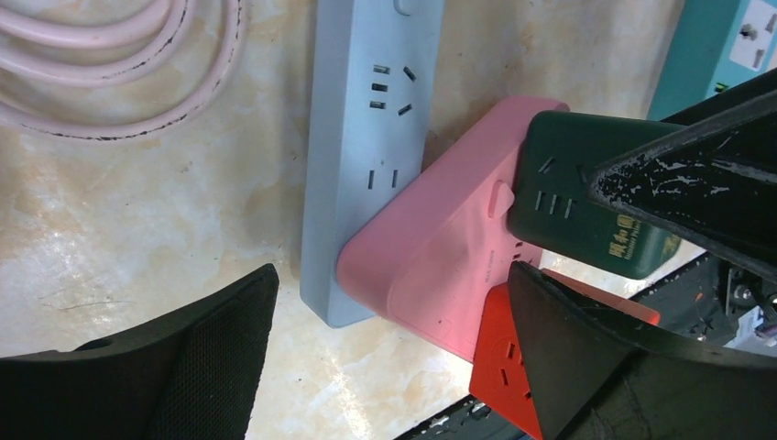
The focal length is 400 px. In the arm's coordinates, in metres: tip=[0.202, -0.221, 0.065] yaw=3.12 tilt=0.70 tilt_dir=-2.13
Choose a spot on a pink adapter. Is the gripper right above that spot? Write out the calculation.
Pink adapter: at (430, 256)
Going straight down, the gripper lands at: (395, 271)
Gap right in the image ~ 0.012 m
Gap up in the image ~ 0.005 m
Image right, in the arm's axes = (cos(yaw), sin(yaw)) = (cos(3.12), sin(3.12)) = (-1.000, 0.022)
Image up, in the arm's axes = (-sin(yaw), cos(yaw)) = (-0.022, -1.000)
Move = gap right * image right + gap up * image up = 0.012 * (-1.000, 0.022) + 0.005 * (-0.022, -1.000) = (-0.012, -0.005) m
New position = tip + move = (0.202, -0.221) + (-0.012, -0.005) = (0.190, -0.226) m
Length of the move = sqrt((-0.012)**2 + (-0.005)**2) = 0.013 m
Lined up (within 0.02 m)? 0.013 < 0.02, so yes
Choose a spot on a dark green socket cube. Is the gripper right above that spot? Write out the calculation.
Dark green socket cube: at (575, 141)
Going straight down, the gripper lands at: (395, 271)
Gap right in the image ~ 0.069 m
Gap up in the image ~ 0.047 m
Image right, in the arm's axes = (cos(yaw), sin(yaw)) = (cos(3.12), sin(3.12)) = (-1.000, 0.022)
Image up, in the arm's axes = (-sin(yaw), cos(yaw)) = (-0.022, -1.000)
Move = gap right * image right + gap up * image up = 0.069 * (-1.000, 0.022) + 0.047 * (-0.022, -1.000) = (-0.070, -0.045) m
New position = tip + move = (0.202, -0.221) + (-0.070, -0.045) = (0.132, -0.266) m
Length of the move = sqrt((-0.070)**2 + (-0.045)**2) = 0.083 m
Lined up (within 0.02 m)? 0.083 >= 0.02, so no
